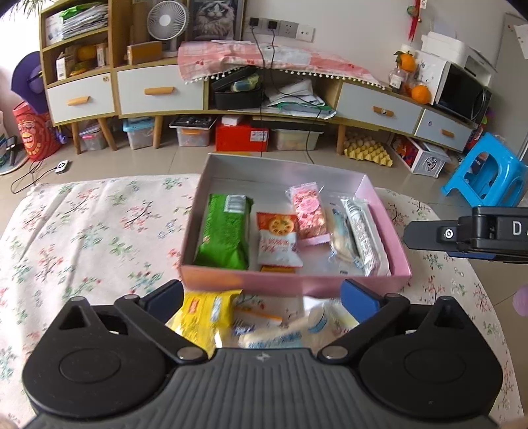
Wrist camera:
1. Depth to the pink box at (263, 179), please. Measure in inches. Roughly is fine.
Close to 15in.
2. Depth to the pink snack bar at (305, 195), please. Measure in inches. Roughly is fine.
Close to 13in.
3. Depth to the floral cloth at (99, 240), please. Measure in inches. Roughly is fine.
Close to 10in.
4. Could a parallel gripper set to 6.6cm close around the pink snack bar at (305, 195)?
yes
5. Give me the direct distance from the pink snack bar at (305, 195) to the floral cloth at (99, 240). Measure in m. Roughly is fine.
It's about 0.28m.
